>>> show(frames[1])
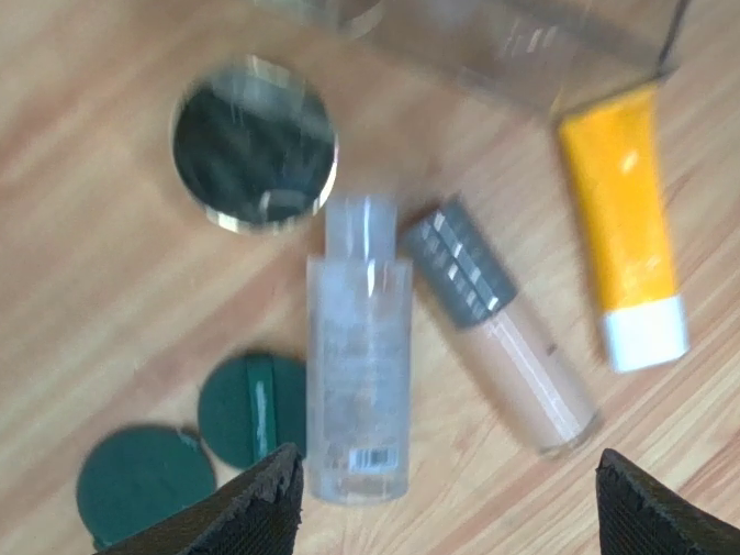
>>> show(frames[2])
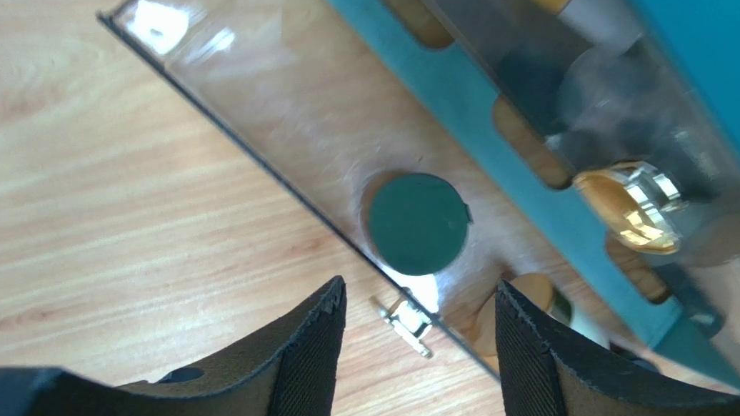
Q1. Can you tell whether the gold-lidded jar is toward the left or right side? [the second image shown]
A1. Right

